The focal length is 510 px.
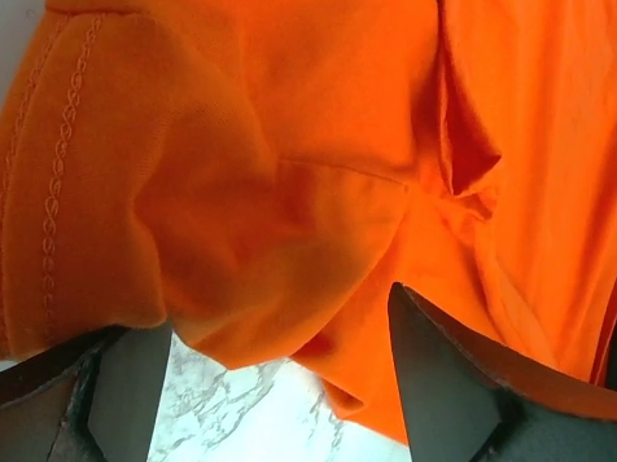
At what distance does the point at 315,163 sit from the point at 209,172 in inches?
1.57

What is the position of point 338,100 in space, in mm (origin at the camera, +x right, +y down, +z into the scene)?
(9, -40, 158)

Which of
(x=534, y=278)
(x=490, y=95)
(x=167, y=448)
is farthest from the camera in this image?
(x=534, y=278)

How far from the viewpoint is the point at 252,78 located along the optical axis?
0.139 m

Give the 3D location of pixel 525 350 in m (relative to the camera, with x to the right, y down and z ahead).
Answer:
(0.141, 0.078, 0.336)

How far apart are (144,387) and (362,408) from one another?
114mm

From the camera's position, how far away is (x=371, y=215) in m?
0.169

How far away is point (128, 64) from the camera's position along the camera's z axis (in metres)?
0.105

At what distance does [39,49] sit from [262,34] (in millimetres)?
57

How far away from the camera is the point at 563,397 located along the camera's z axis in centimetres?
7.5

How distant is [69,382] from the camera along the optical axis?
0.081m

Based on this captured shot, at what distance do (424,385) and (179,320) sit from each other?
0.062m

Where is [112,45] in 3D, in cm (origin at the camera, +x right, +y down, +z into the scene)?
(-4.1, -3.8, 10.3)

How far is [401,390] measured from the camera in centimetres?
13.6

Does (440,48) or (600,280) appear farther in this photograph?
(600,280)

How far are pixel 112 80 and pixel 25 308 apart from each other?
0.164 ft

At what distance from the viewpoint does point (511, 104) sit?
26.4 centimetres

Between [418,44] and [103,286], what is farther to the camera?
[418,44]

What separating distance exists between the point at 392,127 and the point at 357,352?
83 mm

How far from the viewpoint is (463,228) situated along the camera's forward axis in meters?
0.246

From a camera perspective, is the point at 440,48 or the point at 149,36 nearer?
the point at 149,36

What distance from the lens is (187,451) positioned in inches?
6.82

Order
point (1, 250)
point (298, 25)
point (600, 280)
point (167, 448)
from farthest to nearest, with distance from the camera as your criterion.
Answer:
1. point (600, 280)
2. point (167, 448)
3. point (298, 25)
4. point (1, 250)
